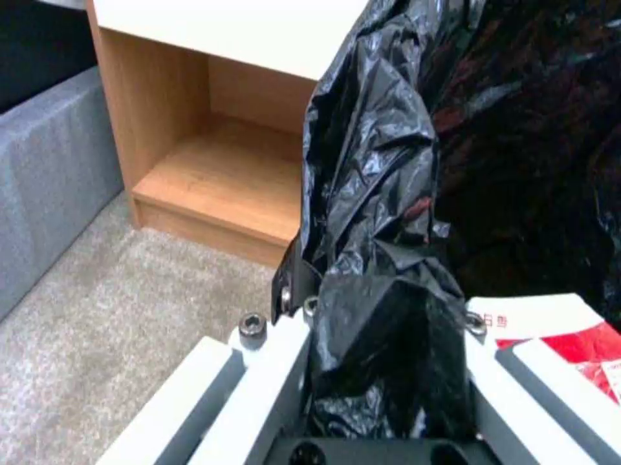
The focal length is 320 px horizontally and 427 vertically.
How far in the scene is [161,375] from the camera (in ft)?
1.423

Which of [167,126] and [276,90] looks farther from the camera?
[276,90]

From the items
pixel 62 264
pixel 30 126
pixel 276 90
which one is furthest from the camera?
pixel 276 90

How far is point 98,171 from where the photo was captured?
0.578 meters

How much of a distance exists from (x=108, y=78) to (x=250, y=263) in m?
0.308

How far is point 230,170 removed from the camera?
630 mm

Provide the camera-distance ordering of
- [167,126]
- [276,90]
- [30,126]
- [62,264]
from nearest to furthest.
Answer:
[30,126] → [62,264] → [167,126] → [276,90]

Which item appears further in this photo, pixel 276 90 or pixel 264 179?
pixel 276 90

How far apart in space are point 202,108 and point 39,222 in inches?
14.56

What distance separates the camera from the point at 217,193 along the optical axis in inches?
22.92

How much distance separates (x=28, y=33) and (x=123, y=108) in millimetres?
136

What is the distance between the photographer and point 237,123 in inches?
29.56

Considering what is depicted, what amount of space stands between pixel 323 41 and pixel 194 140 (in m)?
0.405

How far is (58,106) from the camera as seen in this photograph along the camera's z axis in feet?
1.594

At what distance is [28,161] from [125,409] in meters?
0.299

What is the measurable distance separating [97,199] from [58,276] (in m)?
0.128

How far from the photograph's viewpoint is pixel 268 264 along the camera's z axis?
0.574 metres

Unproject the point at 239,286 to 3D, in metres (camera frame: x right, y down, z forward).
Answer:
(-0.119, 0.070, 0.544)

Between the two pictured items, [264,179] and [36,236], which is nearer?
[36,236]

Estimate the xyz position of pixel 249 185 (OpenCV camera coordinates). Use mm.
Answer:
(-114, -68, 608)

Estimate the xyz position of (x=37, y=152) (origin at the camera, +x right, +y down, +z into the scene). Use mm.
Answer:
(-396, -87, 456)

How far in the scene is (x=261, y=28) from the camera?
1.250 feet

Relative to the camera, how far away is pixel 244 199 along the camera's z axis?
581mm
